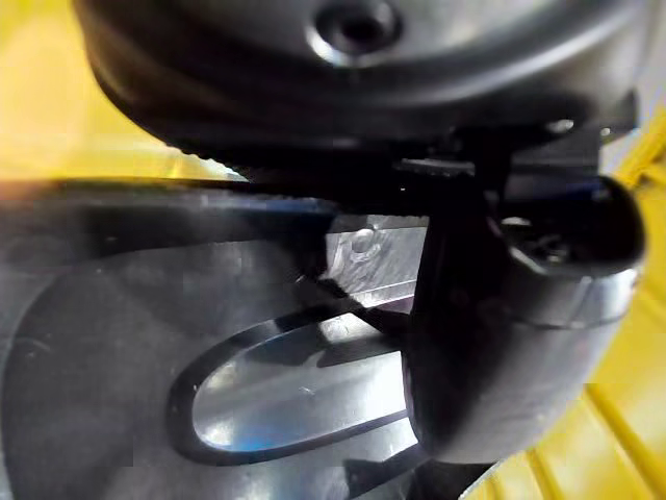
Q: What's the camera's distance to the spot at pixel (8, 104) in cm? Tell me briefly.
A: The camera is 12.3cm from the spot at pixel (8, 104).
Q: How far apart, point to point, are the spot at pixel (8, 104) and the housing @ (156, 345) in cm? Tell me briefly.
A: Best guess: 12.2cm.
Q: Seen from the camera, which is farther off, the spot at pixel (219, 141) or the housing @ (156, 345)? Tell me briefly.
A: Looks like the housing @ (156, 345).
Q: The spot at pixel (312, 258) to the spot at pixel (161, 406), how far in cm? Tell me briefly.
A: Straight line: 8.3cm.
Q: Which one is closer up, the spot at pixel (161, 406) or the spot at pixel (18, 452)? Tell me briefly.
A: Should be the spot at pixel (18, 452).
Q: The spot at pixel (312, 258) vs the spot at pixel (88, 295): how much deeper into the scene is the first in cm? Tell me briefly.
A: The gap is 2.9cm.
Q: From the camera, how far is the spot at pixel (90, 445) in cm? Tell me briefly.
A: Somewhere near 10.0cm.
